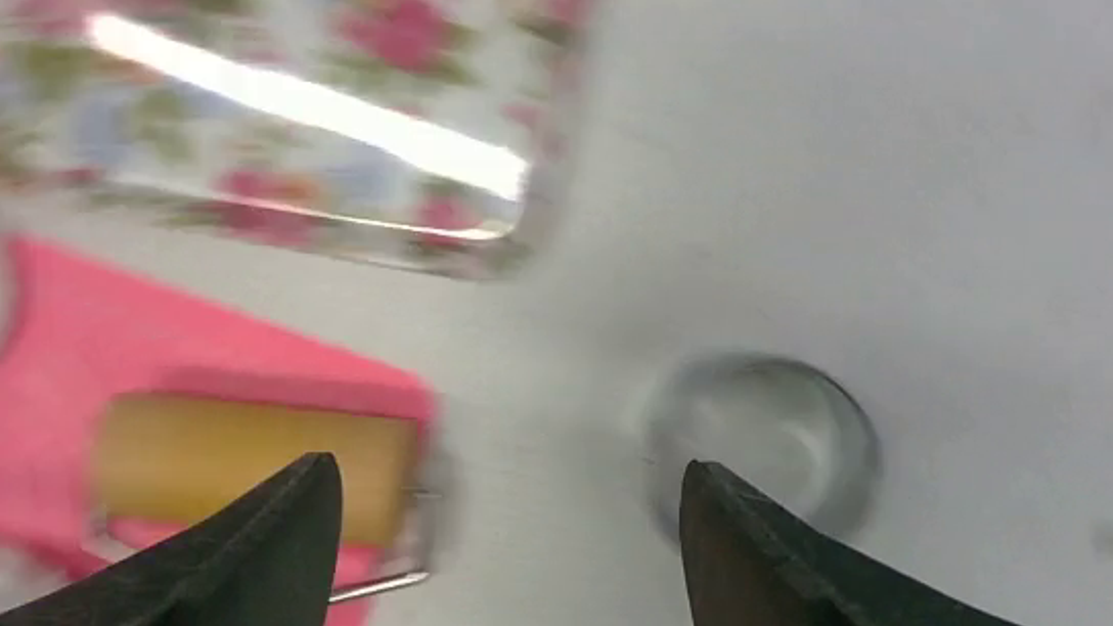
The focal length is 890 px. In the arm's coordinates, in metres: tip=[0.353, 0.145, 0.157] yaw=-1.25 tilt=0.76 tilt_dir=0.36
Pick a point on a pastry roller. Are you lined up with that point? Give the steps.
Pastry roller: pixel (185, 449)
Spot straight below the gripper: (528, 374)
Gap right in the image ≈ -0.101 m
Gap up in the image ≈ -0.019 m
Image right, in the arm's axes = (cos(yaw), sin(yaw)) = (cos(-1.25), sin(-1.25)) = (0.315, -0.949)
Image up, in the arm's axes = (-sin(yaw), cos(yaw)) = (0.949, 0.315)
Move = gap right × image right + gap up × image up = -0.101 × (0.315, -0.949) + (-0.019) × (0.949, 0.315) = (-0.050, 0.090) m
Goal = tip + move = (0.353, 0.145) + (-0.050, 0.090) = (0.303, 0.235) m
Distance to move = √((-0.050)² + 0.090²) = 0.103 m
Lined up (within 0.02 m)? 0.103 ≥ 0.02, so no
